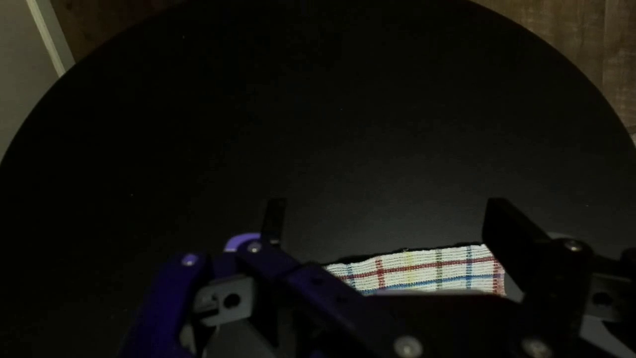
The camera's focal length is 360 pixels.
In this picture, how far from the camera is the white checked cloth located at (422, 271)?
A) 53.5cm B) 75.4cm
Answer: A
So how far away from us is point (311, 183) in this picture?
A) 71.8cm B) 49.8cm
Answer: B
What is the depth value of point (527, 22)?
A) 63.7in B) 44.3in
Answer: B
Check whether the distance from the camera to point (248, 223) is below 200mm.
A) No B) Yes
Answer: A
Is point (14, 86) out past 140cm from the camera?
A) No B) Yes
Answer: A
